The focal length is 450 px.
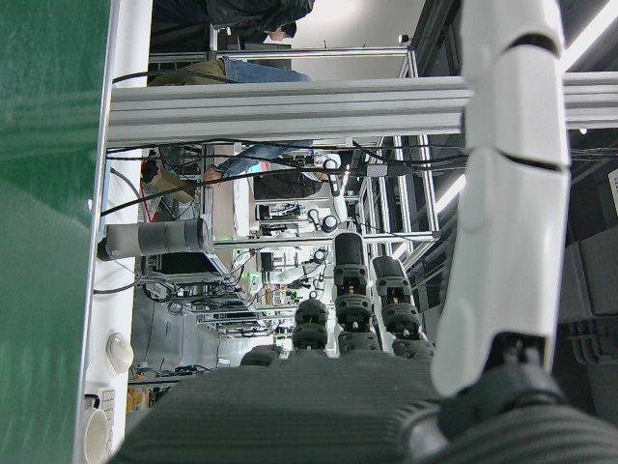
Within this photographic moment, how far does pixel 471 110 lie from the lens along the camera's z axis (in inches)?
3.93

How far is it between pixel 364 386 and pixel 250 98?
0.437 m

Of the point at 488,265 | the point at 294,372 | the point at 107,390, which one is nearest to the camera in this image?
the point at 488,265

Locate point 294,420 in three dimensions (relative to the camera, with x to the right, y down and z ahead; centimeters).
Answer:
(-0.3, 3.7, 9.1)

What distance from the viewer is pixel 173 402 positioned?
0.098 m

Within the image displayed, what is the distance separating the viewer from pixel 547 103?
0.301 ft

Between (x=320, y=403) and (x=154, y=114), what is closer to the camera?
(x=320, y=403)

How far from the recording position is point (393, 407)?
95 mm

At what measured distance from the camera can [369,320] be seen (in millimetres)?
231

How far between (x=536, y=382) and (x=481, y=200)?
3.5 centimetres

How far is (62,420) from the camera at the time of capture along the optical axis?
0.865 feet

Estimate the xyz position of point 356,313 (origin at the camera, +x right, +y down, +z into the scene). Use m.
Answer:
(0.024, 0.040, 0.232)

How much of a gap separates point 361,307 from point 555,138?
158mm

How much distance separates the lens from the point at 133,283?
1.026m

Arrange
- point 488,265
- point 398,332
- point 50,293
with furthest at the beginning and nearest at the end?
point 50,293 > point 398,332 > point 488,265

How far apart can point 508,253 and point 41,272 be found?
0.248 m

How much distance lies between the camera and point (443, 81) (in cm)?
49.8

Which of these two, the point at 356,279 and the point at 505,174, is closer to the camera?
the point at 505,174

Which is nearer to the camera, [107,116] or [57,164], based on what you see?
[57,164]

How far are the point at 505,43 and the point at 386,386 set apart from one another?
3.15 inches

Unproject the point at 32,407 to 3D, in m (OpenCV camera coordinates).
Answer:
(-0.145, 0.090, 0.233)

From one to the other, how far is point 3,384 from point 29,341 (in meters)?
0.027

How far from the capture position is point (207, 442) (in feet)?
0.283
